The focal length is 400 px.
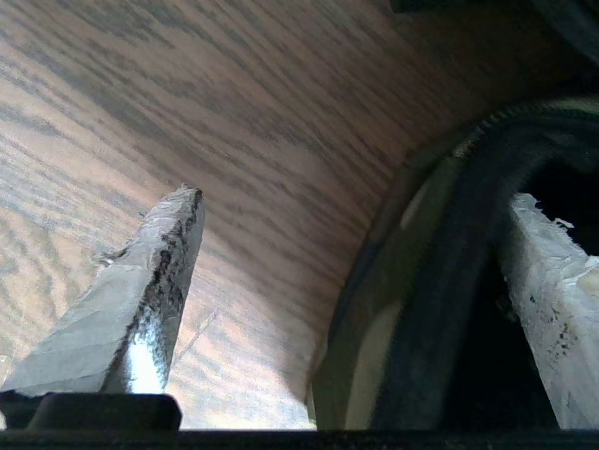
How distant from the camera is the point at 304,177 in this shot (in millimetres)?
198

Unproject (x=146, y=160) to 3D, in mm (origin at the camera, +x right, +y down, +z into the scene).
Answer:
(-68, -29, 183)

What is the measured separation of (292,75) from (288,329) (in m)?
0.147

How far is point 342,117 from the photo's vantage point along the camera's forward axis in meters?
0.185

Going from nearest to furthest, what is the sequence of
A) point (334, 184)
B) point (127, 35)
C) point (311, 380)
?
point (127, 35) → point (334, 184) → point (311, 380)

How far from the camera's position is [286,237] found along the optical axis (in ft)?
0.700

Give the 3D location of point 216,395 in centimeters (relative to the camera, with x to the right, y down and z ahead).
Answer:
(-5.5, 11.3, 26.7)

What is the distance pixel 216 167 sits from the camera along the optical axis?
0.189 meters

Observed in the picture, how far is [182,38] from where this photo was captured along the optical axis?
6.31 inches

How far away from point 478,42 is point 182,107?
134 millimetres

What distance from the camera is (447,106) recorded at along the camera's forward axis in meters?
0.190

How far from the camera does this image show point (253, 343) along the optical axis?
24.7cm

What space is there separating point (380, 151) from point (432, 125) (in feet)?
0.091

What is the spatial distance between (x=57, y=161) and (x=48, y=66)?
0.130ft

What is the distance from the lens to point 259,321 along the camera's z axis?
239 millimetres

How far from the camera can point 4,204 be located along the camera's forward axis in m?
0.185

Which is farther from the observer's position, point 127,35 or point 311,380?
point 311,380

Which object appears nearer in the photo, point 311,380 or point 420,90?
point 420,90

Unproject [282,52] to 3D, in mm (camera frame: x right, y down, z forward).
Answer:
(-7, -71, 168)

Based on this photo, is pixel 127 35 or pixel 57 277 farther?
pixel 57 277

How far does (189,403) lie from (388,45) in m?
0.243

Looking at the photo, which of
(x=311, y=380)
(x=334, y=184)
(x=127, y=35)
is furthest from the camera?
(x=311, y=380)

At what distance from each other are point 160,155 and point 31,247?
8.0 cm
